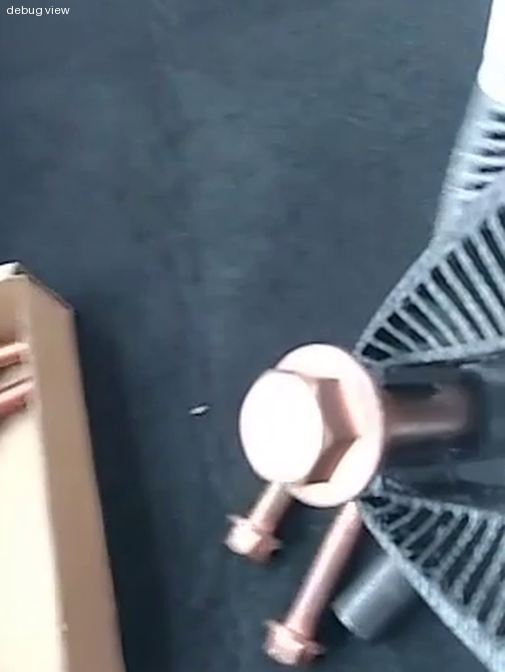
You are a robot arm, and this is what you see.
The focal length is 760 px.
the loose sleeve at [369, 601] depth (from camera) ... 22.4 cm
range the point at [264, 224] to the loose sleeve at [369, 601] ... 14.6 cm
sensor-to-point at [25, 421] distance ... 27.3 cm
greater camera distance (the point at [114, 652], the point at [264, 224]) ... The point at [264, 224]
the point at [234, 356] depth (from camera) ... 27.9 cm
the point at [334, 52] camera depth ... 31.7 cm
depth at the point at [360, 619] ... 22.3 cm
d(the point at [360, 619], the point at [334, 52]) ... 22.2 cm
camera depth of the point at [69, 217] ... 32.8 cm
